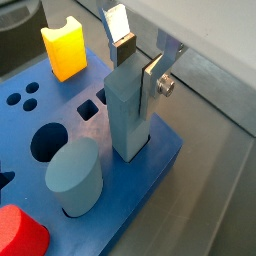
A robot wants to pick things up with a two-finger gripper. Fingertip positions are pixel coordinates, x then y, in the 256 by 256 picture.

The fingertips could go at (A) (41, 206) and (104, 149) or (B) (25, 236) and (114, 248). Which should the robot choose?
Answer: A

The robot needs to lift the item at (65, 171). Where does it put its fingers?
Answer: [[52, 214], [106, 161]]

